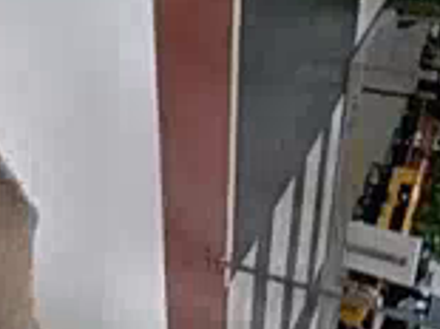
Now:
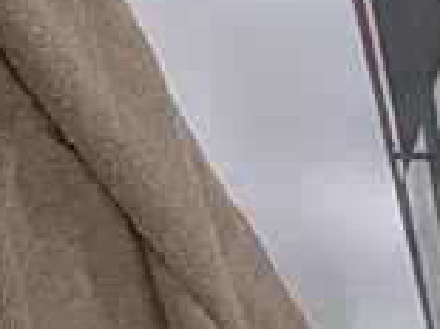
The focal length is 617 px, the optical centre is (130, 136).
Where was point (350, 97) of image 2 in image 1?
[139, 225]
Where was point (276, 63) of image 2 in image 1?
[76, 193]
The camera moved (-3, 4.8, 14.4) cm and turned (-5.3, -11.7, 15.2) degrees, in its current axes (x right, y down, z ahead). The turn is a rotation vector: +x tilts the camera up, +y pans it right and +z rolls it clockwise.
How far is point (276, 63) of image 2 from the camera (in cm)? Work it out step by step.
In image 1: (76, 193)
Lens distortion: small
Corrected for the turn = (76, 193) rotated by (5.3, 11.7, -15.2) degrees = (210, 132)
Parallax in y = 132 - 63 = 69 px
Pixels from centre = 132 - 136 = -4 px
Depth = (focal length · move down - pixels from centre · move ahead) / parallax = (617 · 4.8 - (-4) · 14.4) / 69 = (2961.6 - (-57.6)) / 69 = 3019.2 / 69 = 43.8 cm
